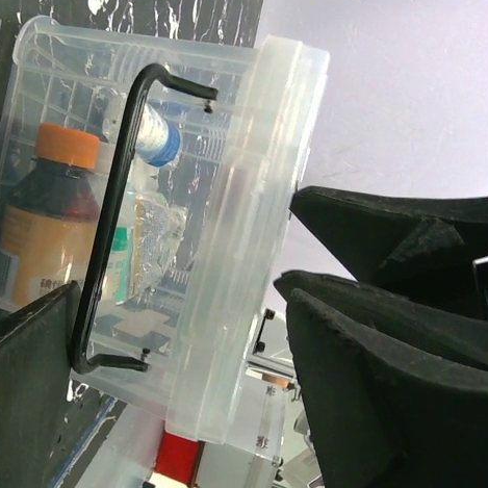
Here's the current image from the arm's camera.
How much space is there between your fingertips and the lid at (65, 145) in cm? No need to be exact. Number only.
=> 9
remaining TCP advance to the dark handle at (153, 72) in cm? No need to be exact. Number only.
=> 5
